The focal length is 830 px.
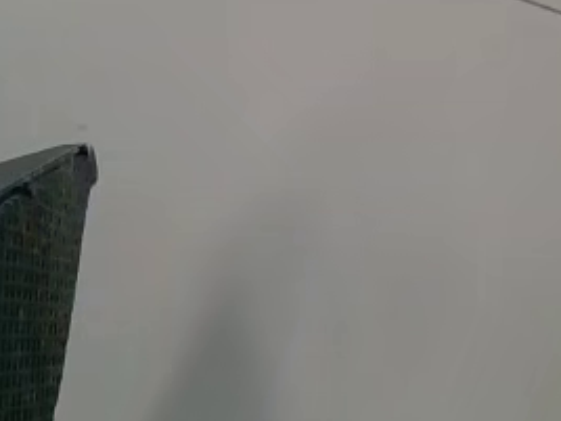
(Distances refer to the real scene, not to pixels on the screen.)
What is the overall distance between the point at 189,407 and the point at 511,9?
17.3 centimetres

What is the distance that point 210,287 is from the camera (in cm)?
14.8

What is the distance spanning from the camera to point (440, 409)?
0.14m

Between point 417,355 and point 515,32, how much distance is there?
130 mm

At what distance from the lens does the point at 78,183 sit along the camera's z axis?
0.10 meters

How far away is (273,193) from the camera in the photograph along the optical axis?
6.60 inches

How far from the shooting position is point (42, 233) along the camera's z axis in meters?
0.08

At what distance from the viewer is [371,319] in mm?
151

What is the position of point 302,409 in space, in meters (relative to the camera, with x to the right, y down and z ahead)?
(0.004, 0.032, 0.136)

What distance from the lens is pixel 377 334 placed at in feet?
0.49

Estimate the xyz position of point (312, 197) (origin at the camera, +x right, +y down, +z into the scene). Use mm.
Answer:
(7, -3, 170)

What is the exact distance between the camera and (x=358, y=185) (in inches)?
6.90

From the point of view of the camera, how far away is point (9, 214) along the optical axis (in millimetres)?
76

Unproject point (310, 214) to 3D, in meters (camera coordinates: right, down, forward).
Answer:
(0.006, 0.001, 0.166)
